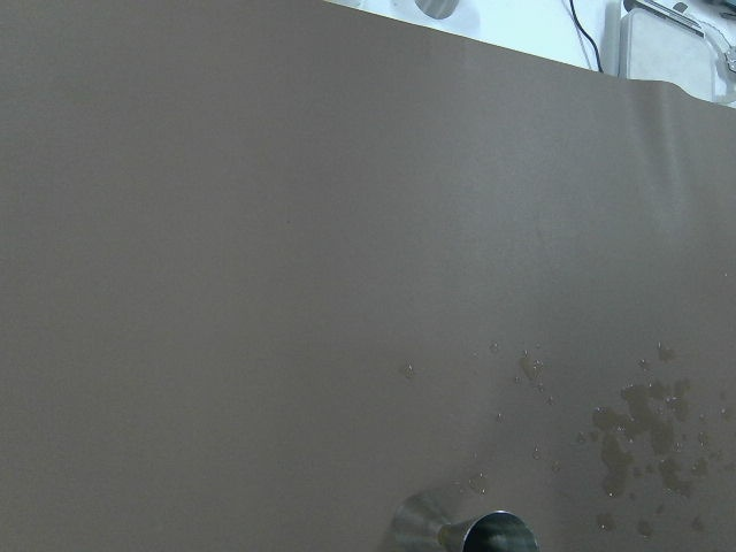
Is the spot at (651,470) nearer to the point the photo was taken from than the spot at (120,354)? Write 1 for yes and 0 for no.
0
Compared with the spot at (606,232), is the spot at (185,343) farther from the camera? Write 1 for yes and 0 for no.
0
depth from camera for the spot at (153,312)
375 millimeters
